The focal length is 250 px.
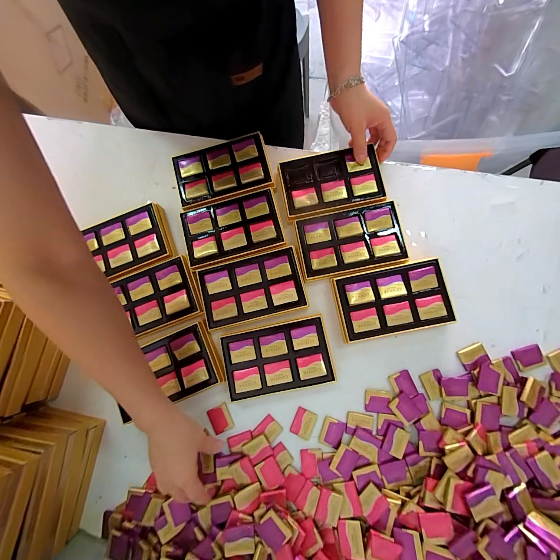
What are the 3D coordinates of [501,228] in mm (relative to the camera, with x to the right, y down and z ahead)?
(369, -85, 410)

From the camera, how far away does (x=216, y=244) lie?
40.7 cm

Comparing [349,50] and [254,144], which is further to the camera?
[254,144]

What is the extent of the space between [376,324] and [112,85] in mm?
607

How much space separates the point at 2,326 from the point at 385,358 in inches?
21.28

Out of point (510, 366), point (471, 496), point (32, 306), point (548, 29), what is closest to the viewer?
point (32, 306)

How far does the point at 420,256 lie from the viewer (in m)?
0.417

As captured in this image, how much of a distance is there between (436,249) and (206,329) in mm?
402

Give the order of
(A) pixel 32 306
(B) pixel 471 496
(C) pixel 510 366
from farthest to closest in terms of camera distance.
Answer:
(C) pixel 510 366, (B) pixel 471 496, (A) pixel 32 306

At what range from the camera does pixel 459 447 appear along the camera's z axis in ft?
1.137

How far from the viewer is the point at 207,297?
0.397 m

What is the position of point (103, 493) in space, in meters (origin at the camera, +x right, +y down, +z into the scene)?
(-0.284, 0.343, 0.397)

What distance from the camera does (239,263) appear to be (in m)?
0.400

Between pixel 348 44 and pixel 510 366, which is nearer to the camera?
pixel 348 44

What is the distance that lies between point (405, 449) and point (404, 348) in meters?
0.145

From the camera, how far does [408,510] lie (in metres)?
0.335

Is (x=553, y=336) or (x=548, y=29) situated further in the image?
(x=548, y=29)

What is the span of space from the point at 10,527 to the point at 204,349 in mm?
285

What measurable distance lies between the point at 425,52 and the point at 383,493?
799 mm

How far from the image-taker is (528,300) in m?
0.394

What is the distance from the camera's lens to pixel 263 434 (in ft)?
1.252

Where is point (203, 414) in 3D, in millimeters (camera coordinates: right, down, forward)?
(-122, 214, 395)

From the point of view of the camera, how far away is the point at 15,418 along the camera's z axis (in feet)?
1.248
